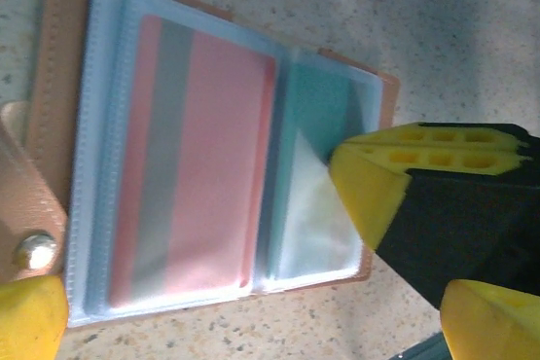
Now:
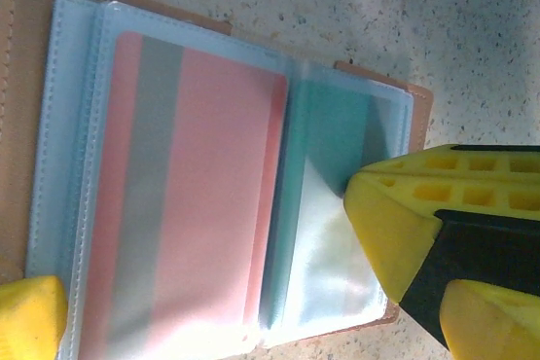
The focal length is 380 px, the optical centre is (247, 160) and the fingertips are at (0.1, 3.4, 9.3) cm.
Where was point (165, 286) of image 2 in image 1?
[178, 234]
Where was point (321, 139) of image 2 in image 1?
[309, 114]
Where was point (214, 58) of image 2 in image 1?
[220, 41]
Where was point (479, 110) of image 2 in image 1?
[437, 101]
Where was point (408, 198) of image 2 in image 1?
[384, 161]
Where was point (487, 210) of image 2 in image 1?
[447, 168]
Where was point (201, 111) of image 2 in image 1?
[208, 85]
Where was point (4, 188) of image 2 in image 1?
[49, 142]
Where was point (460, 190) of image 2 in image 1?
[426, 154]
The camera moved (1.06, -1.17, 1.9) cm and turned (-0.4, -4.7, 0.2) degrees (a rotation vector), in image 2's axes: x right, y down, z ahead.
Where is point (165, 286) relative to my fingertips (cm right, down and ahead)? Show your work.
Match in image 1: (178, 234)
Lens distortion: small
Without the rotation = (178, 234) rotated by (0.4, 4.7, -0.2) degrees = (210, 231)
Parallax in y = 231 - 286 = -55 px
Pixels from centre = 231 - 160 = 71 px
Depth = (focal length × move down - pixels from centre × move ahead) / parallax = (380 × (-1.17) - 71 × 1.9) / (-55) = (-444.6 - 134.9) / (-55) = -579.5 / (-55) = 10.5 cm
Right of the camera = (x - centre x) × depth / focal length = (165 - 247) × 10.5 / 380 = -2.3 cm
Down from the camera = (y - centre y) × depth / focal length = (286 - 160) × 10.5 / 380 = 3.5 cm
From the fingertips = (right, down, depth) - fingertips = (-2.3, 3.5, 10.5) - (0.1, 3.4, 9.3) = (-2.4, 0.1, 1.2) cm
Would the fingertips close on that exact spot? maybe
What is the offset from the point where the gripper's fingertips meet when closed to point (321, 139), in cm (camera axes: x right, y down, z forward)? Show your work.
Match in image 1: (309, 114)
Lens distortion: small
Without the rotation = (309, 114) rotated by (0.4, 4.7, -0.2) degrees = (341, 110)
Parallax in y = 110 - 139 = -29 px
Pixels from centre = 110 - 160 = -50 px
Depth = (focal length × move down - pixels from centre × move ahead) / parallax = (380 × (-1.17) - (-50) × 1.9) / (-29) = (-444.6 - (-95)) / (-29) = -349.6 / (-29) = 12.1 cm
Right of the camera = (x - centre x) × depth / focal length = (321 - 247) × 12.1 / 380 = 2.4 cm
Down from the camera = (y - centre y) × depth / focal length = (139 - 160) × 12.1 / 380 = -0.7 cm
From the fingertips = (right, down, depth) - fingertips = (2.4, -0.7, 12.1) - (0.1, 3.4, 9.3) = (2.3, -4.1, 2.8) cm
Would the fingertips close on that exact spot? no
